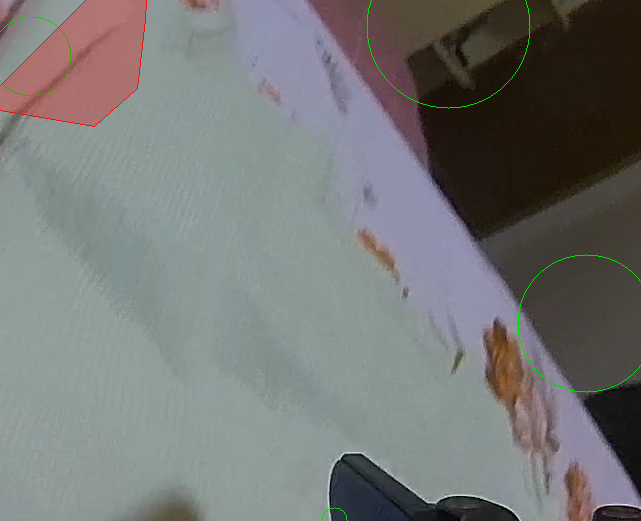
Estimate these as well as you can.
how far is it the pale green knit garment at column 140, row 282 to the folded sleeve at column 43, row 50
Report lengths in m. approx. 0.08 m
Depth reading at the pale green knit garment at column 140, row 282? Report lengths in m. approx. 0.18 m
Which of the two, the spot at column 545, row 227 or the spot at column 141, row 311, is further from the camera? the spot at column 545, row 227
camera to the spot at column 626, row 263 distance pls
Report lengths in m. approx. 3.11 m
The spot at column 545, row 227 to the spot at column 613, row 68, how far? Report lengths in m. approx. 0.92 m
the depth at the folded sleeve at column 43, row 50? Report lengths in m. approx. 0.20 m
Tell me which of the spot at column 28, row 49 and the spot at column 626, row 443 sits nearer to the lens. the spot at column 28, row 49
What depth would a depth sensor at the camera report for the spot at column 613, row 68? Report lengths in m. approx. 3.03 m
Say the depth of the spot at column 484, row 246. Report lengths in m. approx. 3.78 m
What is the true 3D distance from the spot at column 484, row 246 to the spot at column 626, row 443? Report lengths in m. approx. 1.71 m
